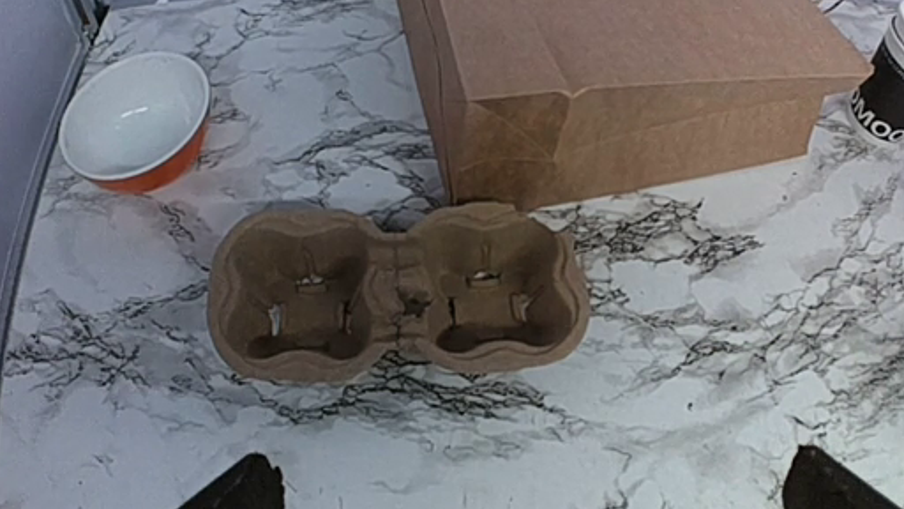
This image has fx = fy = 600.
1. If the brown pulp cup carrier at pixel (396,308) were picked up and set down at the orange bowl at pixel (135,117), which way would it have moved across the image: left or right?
left
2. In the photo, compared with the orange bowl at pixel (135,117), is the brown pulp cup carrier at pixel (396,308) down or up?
down
